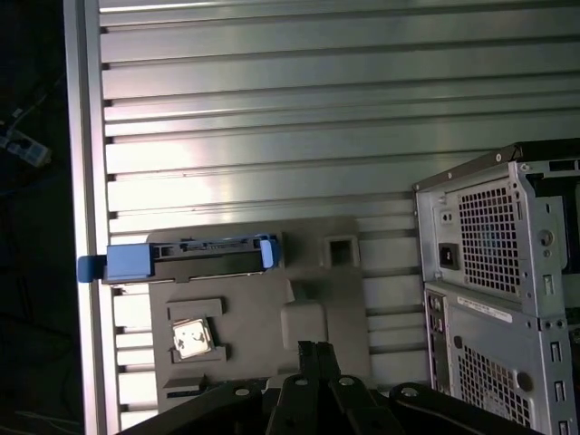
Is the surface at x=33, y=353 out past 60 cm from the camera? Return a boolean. true
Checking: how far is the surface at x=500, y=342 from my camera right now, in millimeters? 239 mm
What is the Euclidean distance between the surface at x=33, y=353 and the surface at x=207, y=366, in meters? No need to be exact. 1.14 m
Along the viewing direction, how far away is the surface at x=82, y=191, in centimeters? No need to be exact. 37 cm
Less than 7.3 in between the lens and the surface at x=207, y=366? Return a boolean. false
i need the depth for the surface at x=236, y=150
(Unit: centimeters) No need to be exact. 38 cm
